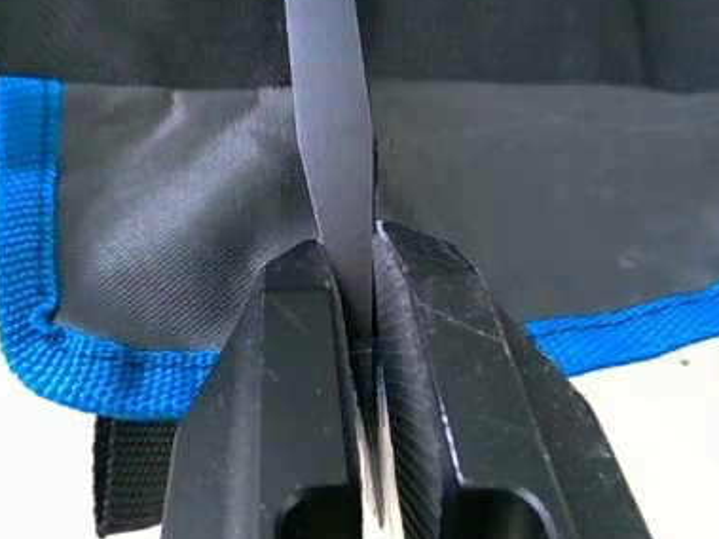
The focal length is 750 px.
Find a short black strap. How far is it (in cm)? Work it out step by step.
Pixel: (131, 450)
Opposite edges: (129, 530), (135, 422)
Size in pixels = √((135 - 129)² + (530 - 422)²) = 108 px
Real size ≈ 1.6 cm
Distance = focal length × real size / size in pixels = 750 × 1.6 / 108 = 11.1 cm
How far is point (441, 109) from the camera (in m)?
0.133
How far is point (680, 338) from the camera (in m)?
0.131
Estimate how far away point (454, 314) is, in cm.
7.1
